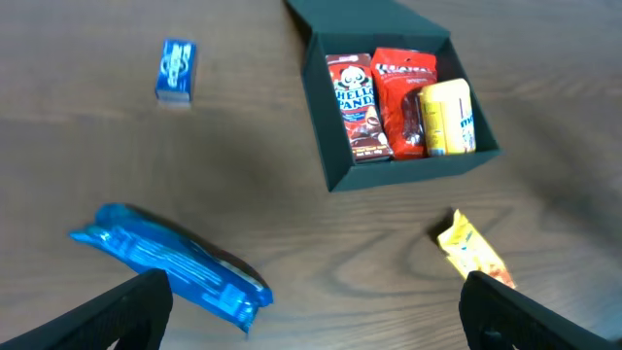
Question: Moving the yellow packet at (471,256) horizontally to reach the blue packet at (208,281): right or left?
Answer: left

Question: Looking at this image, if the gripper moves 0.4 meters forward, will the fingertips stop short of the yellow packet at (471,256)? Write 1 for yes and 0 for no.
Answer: 0

